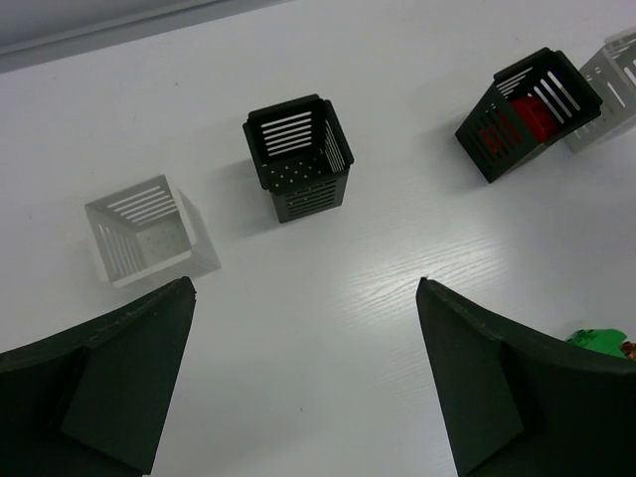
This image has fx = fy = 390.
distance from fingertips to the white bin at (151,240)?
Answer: Approximately 33.7 cm
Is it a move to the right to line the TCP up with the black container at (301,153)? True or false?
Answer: False
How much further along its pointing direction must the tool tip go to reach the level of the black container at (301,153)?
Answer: Approximately 28.8 cm
